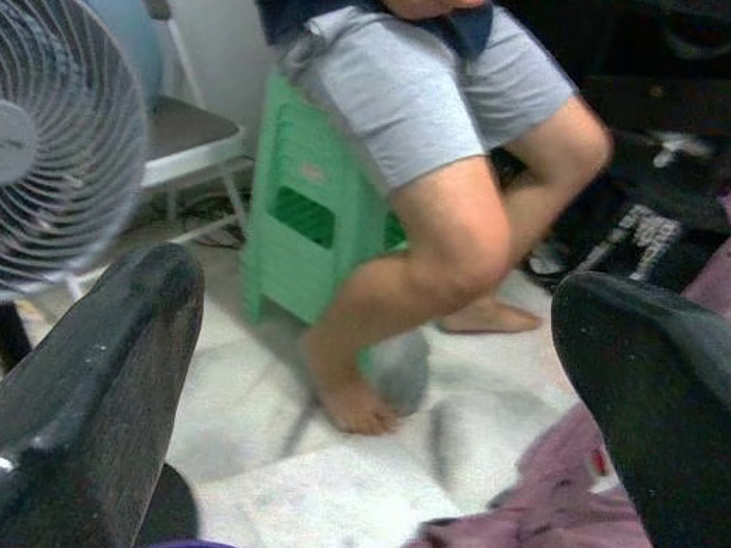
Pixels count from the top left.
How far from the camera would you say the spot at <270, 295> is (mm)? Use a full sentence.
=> The spot at <270, 295> has a depth from the camera of 1150 mm.
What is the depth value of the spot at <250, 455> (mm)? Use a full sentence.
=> The spot at <250, 455> sits 963 mm from the camera.
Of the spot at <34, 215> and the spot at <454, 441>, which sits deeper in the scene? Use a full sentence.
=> Of the pair the spot at <34, 215> and the spot at <454, 441>, the one farther out is the spot at <454, 441>.
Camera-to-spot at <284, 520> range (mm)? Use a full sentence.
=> The distance from the camera to the spot at <284, 520> is 883 mm.
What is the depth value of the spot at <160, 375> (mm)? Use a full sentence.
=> In this image, the depth of the spot at <160, 375> is roughly 79 mm.
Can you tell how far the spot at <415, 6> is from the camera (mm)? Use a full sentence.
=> The spot at <415, 6> sits 722 mm from the camera.
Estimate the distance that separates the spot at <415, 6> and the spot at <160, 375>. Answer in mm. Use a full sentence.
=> A string stretched from the spot at <415, 6> to the spot at <160, 375> would measure 741 mm.
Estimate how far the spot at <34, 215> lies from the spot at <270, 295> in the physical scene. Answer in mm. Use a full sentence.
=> A straight line from the spot at <270, 295> to the spot at <34, 215> would be 716 mm long.
